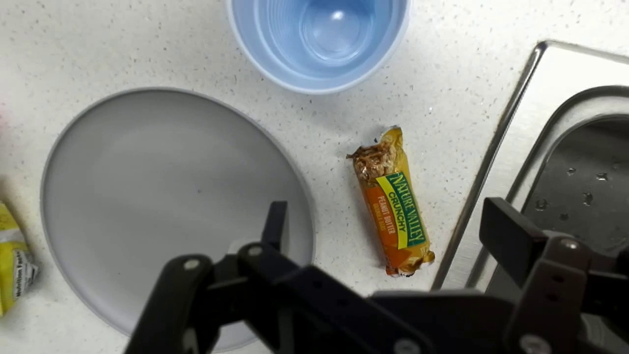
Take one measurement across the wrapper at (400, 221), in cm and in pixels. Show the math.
Real size ≈ 11.3 cm
Endpoints: (374, 144), (417, 268)
Size in the image = √((417 − 374)² + (268 − 144)²) = 131 px
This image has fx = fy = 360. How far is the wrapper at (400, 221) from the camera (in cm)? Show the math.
Depth = focal length × real size / size in the image = 360 × 11.3 / 131 = 31.1 cm
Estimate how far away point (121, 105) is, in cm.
31.3
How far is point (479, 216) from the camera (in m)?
0.316
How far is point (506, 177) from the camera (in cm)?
30.4
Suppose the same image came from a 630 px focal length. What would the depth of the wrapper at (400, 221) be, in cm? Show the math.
Depth = focal length × real size / size in the image = 630 × 11.3 / 131 = 54.3 cm
